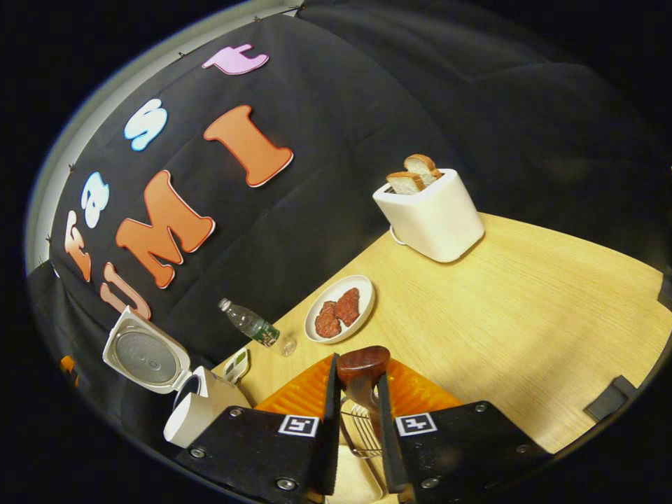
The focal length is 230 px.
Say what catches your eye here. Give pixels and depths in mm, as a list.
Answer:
- wooden spoon [362, 372]: 105 mm
- table [520, 329]: 182 mm

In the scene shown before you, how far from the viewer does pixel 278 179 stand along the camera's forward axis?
1.945ft

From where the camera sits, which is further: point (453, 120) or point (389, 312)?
point (453, 120)

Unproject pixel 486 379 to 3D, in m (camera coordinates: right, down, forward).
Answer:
(0.164, 0.163, 0.168)

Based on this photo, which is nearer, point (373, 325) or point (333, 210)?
point (373, 325)

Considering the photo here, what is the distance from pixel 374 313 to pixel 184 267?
0.620 metres

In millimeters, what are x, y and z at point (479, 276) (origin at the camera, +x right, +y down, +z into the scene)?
(224, 42, 296)

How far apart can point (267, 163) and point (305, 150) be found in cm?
11.7

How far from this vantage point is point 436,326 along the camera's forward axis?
0.944ft

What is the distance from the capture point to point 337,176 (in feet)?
2.024

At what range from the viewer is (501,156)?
1.529ft

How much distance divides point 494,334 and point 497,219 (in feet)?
0.882

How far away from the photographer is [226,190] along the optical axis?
1.883 ft

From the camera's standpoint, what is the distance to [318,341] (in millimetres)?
426

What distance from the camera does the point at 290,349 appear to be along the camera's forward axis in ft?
1.637

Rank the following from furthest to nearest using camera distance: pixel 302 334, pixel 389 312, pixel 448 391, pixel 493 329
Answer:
pixel 302 334 → pixel 389 312 → pixel 493 329 → pixel 448 391

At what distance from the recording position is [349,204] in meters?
0.652

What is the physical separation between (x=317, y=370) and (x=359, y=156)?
63.4cm
